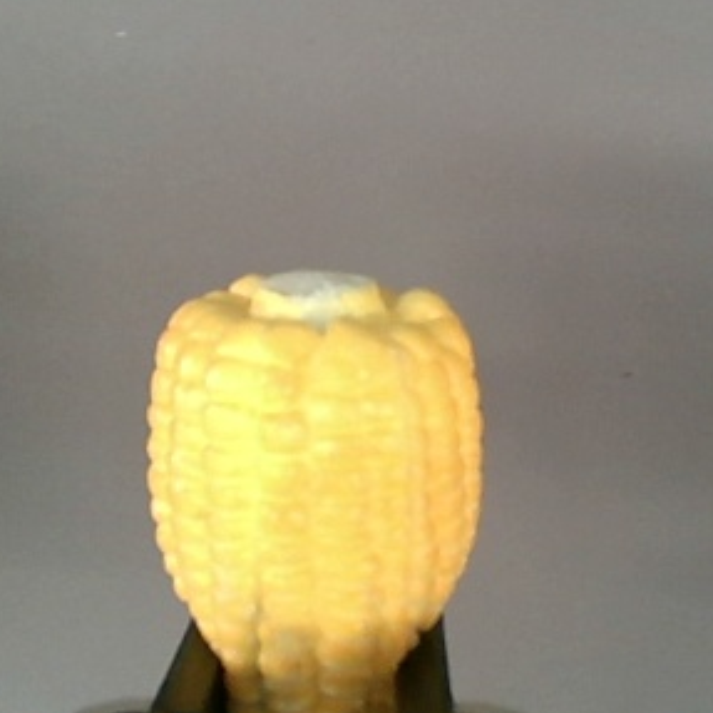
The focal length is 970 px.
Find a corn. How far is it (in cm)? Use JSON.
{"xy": [316, 398], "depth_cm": 12.7}
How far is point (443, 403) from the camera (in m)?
0.13
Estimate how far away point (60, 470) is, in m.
0.48
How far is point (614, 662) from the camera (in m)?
0.51
